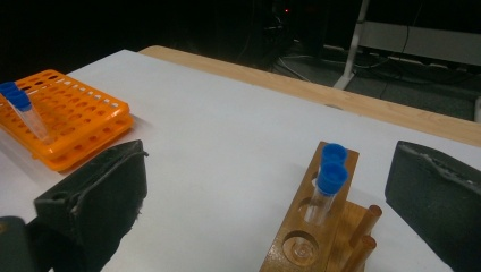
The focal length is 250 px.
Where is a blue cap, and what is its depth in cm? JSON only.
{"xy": [332, 176], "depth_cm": 15.2}
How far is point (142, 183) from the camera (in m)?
0.081
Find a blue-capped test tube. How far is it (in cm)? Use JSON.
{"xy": [15, 95], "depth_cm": 25.8}
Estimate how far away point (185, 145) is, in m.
0.358
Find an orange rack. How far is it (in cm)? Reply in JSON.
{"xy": [85, 117], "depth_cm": 34.0}
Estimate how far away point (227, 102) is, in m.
0.438
